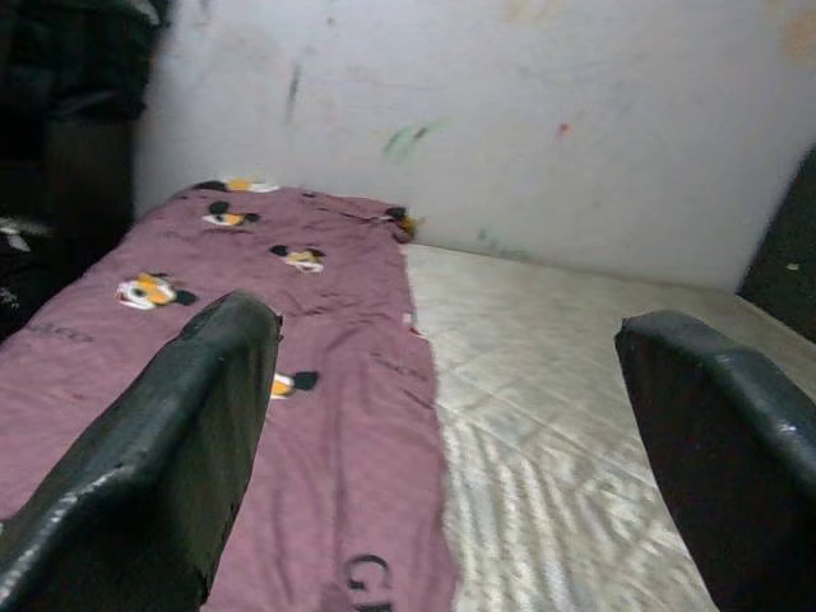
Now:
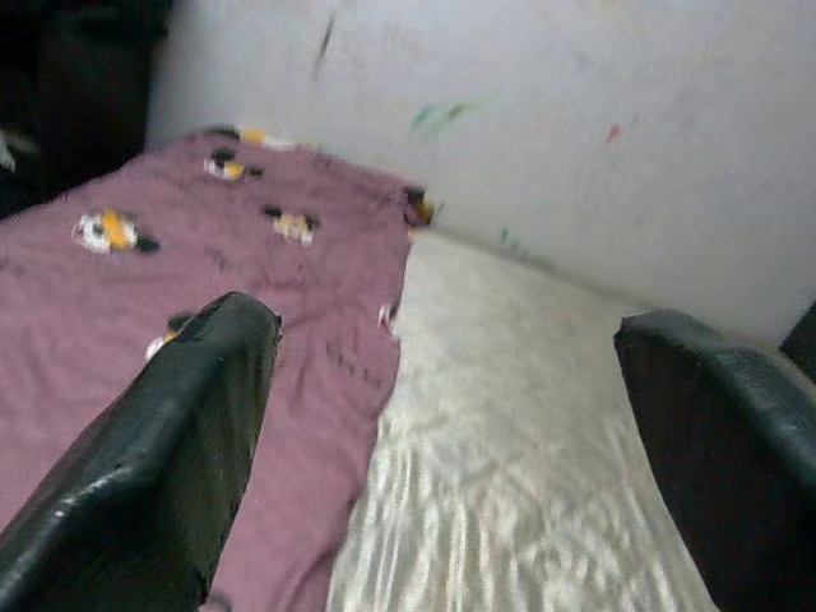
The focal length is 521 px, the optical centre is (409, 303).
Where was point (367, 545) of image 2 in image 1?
[463, 502]
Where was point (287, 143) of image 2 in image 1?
[272, 187]
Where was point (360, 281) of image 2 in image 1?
[377, 296]
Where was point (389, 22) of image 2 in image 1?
[349, 64]
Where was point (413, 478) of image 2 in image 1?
[480, 447]
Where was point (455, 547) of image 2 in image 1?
[531, 492]
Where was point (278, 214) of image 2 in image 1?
[285, 252]
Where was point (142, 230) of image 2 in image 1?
[176, 286]
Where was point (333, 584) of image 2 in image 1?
[448, 535]
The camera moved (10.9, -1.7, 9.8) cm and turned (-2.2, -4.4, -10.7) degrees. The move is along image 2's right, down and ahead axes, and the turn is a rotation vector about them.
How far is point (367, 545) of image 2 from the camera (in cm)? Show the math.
In image 1: (463, 502)
Lens distortion: small
With the camera's turn undone = (463, 502) rotated by (2.2, 4.4, 10.7) degrees = (467, 491)
Shift in x = 467 - 367 = 100 px
Pixels from centre = 467 - 409 = 58 px
Depth = (focal length × move right - pixels from centre × move ahead) / shift = (521 × 10.9 - 58 × 9.8) / 100 = (5678.9 - 568.4) / 100 = 5110.5 / 100 = 51.1 cm
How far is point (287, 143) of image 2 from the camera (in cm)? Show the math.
In image 1: (272, 187)
Lens distortion: small
With the camera's turn undone = (272, 187) rotated by (2.2, 4.4, 10.7) degrees = (338, 148)
Shift in x = 338 - 287 = 51 px
Pixels from centre = 338 - 409 = -71 px
Depth = (focal length × move right - pixels from centre × move ahead) / shift = (521 × 10.9 - (-71) × 9.8) / 51 = (5678.9 - (-695.8)) / 51 = 6374.7 / 51 = 125.0 cm
